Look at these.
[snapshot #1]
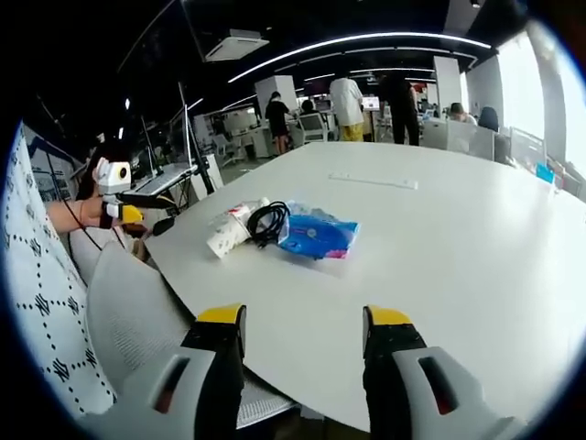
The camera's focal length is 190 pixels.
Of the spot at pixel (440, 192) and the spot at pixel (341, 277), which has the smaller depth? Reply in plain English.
Weighing the spot at pixel (440, 192) against the spot at pixel (341, 277) for camera distance, the nearer is the spot at pixel (341, 277).
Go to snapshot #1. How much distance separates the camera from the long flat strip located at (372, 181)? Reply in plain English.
The range from the camera to the long flat strip located at (372, 181) is 23.0 in.
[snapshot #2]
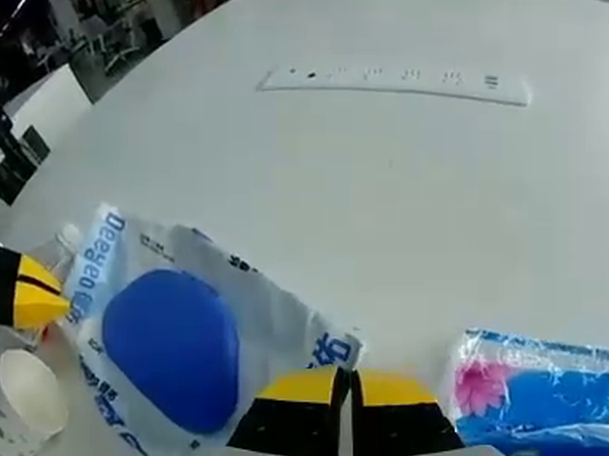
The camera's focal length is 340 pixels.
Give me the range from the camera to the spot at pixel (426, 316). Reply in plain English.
From the viewpoint of this photo, the spot at pixel (426, 316) is 6.7 in away.
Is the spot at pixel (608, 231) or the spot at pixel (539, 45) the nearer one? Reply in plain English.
The spot at pixel (608, 231) and the spot at pixel (539, 45) differ in depth, and the closer of them is the spot at pixel (608, 231).
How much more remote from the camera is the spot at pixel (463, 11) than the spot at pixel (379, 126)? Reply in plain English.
The offset in depth of the spot at pixel (463, 11) relative to the spot at pixel (379, 126) is 5.3 in.
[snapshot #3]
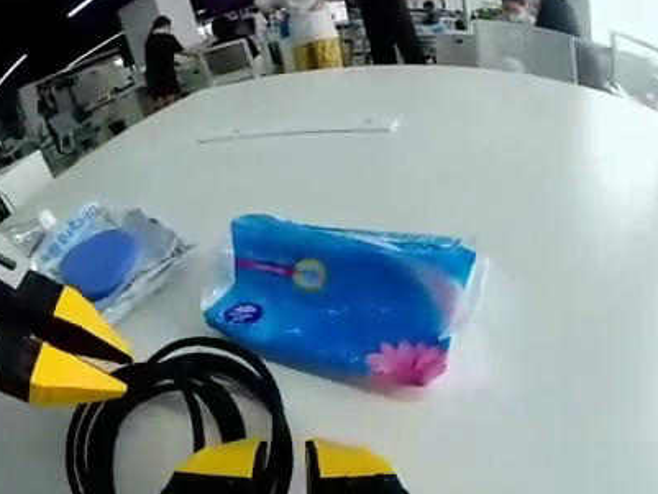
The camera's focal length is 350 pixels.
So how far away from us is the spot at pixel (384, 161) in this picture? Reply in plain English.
The spot at pixel (384, 161) is at a depth of 13.3 in.
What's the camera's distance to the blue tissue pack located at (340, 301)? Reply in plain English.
The range from the camera to the blue tissue pack located at (340, 301) is 7.0 in.
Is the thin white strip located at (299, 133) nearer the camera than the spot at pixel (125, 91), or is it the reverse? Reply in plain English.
Comparing the thin white strip located at (299, 133) and the spot at pixel (125, 91), the smaller distance from the camera belongs to the thin white strip located at (299, 133).
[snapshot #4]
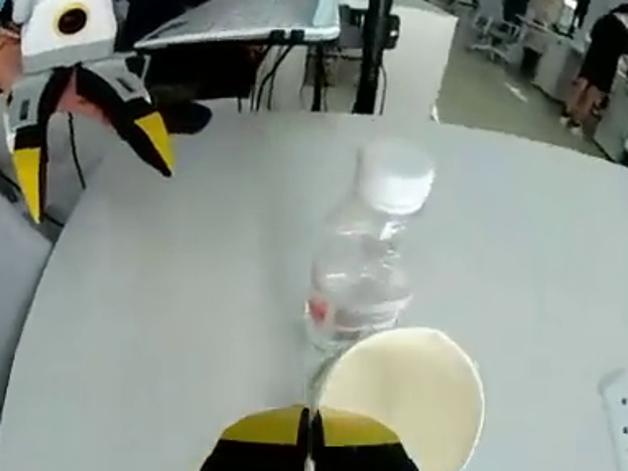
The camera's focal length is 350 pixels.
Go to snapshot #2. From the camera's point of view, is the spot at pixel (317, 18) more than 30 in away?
Nope
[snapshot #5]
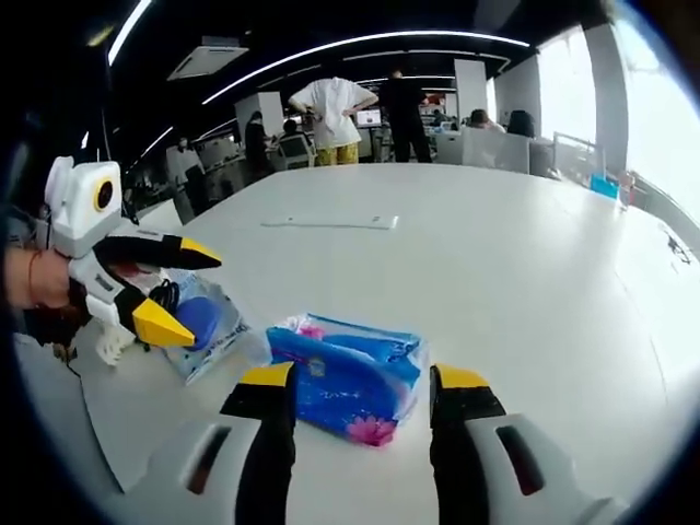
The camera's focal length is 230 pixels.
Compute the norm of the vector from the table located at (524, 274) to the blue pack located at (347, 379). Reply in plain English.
A straight line from the table located at (524, 274) to the blue pack located at (347, 379) would be 10.6 in long.
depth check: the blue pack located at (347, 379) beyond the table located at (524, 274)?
Nope
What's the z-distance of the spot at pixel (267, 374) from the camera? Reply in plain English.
Relative to the camera, the spot at pixel (267, 374) sits at a depth of 3.5 in.
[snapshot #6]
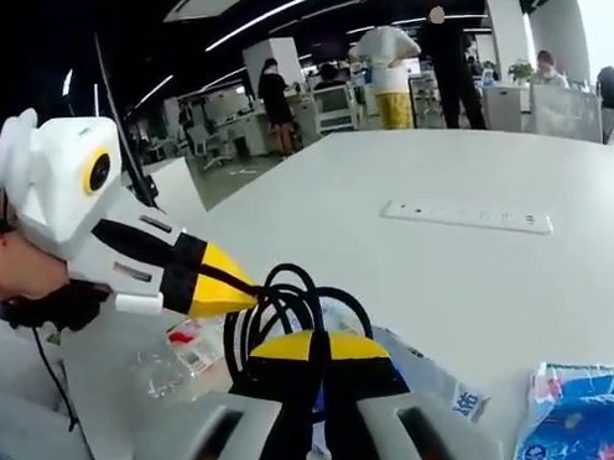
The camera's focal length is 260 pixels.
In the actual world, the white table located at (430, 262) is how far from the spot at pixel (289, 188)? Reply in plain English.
The real-world distance between the white table located at (430, 262) and the spot at pixel (289, 188) is approximately 16.5 in.
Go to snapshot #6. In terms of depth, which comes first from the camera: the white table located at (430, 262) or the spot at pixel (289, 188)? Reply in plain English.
Of the two, the white table located at (430, 262) and the spot at pixel (289, 188), the one nearest the camera is the white table located at (430, 262).
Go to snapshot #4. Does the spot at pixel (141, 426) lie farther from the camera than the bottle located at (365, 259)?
Yep
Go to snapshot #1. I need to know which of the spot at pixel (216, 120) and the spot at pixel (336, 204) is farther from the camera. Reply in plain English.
Given the spot at pixel (216, 120) and the spot at pixel (336, 204), the farther one from the lens is the spot at pixel (216, 120).
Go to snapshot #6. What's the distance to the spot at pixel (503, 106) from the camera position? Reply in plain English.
From the look of it, the spot at pixel (503, 106) is 74.9 in from the camera.
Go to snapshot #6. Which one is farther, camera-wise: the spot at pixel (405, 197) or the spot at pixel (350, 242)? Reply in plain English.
Seen from the camera, of the spot at pixel (405, 197) and the spot at pixel (350, 242) the further one is the spot at pixel (405, 197).
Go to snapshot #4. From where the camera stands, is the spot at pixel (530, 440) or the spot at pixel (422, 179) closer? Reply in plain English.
Comparing how far the spot at pixel (530, 440) and the spot at pixel (422, 179) are from the camera, the nearer is the spot at pixel (422, 179).
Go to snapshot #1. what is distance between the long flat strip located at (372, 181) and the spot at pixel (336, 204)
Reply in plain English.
The straight-line distance between the long flat strip located at (372, 181) and the spot at pixel (336, 204) is 7.3 in.
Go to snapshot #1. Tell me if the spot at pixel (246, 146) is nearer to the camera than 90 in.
Nope
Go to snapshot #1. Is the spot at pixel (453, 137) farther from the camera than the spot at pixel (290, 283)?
Yep
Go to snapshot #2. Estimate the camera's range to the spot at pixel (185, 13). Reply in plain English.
Along the camera's viewing axis, the spot at pixel (185, 13) is 124.1 in out.
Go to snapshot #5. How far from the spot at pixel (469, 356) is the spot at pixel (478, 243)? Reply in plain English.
Between the spot at pixel (478, 243) and the spot at pixel (469, 356), the distance is 8.3 in.
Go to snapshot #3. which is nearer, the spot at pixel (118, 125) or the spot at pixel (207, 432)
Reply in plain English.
When the spot at pixel (118, 125) and the spot at pixel (207, 432) are compared by distance to the camera, the closer is the spot at pixel (207, 432).
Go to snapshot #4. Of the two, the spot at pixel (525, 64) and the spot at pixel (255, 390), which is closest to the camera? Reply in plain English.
For the spot at pixel (525, 64) versus the spot at pixel (255, 390), closer to the camera is the spot at pixel (255, 390).
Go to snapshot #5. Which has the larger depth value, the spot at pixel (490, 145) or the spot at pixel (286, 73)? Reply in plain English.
Of the spot at pixel (490, 145) and the spot at pixel (286, 73), the more distant from the viewpoint is the spot at pixel (286, 73).
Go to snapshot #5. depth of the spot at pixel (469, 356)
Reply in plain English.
From the lens, the spot at pixel (469, 356) is about 7.4 in away.
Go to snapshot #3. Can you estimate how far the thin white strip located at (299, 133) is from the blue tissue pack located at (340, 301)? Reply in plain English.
The estimated distance from the thin white strip located at (299, 133) to the blue tissue pack located at (340, 301) is 12.8 in.
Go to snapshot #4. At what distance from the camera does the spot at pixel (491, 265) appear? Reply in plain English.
The depth of the spot at pixel (491, 265) is 13.1 in.
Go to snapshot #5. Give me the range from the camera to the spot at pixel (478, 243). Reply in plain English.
The camera's distance to the spot at pixel (478, 243) comes out to 13.3 in.
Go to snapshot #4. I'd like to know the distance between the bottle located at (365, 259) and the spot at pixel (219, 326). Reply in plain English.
A string stretched from the bottle located at (365, 259) to the spot at pixel (219, 326) would measure 6.4 in.
